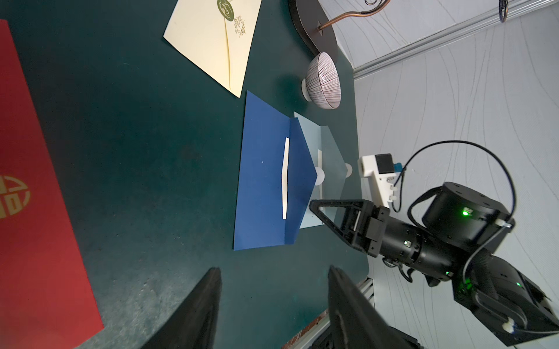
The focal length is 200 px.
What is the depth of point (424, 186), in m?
0.611
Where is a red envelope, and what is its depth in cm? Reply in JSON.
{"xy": [49, 313], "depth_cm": 13.5}
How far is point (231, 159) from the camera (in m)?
0.267
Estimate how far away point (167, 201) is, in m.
0.201
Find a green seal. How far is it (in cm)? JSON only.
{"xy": [228, 16], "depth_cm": 29.1}
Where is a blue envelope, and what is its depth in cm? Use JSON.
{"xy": [263, 228], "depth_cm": 29.7}
